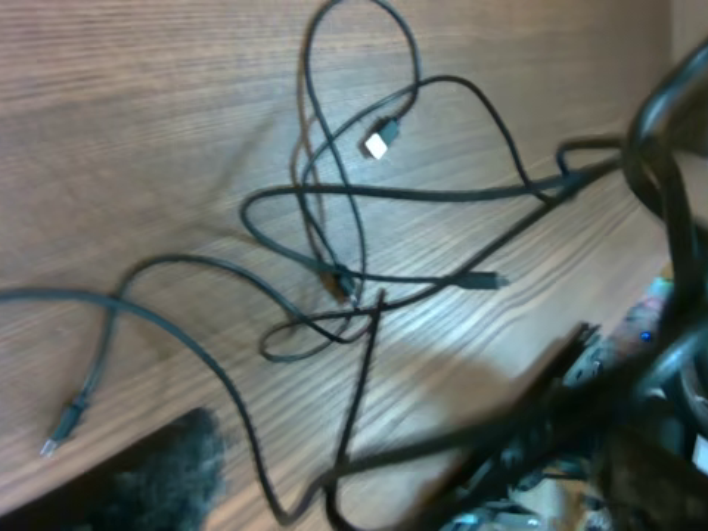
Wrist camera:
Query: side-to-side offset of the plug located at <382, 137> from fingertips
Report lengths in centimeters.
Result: left 2.2
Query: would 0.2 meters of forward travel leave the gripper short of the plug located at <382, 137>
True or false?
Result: True.
